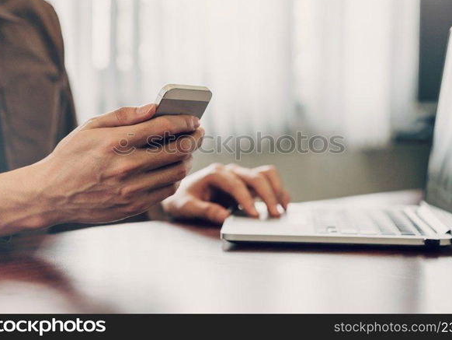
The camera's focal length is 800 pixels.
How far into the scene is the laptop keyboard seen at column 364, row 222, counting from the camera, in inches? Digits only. 33.5
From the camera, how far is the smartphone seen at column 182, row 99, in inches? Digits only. 29.3
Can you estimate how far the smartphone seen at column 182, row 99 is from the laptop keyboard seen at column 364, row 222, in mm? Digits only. 249
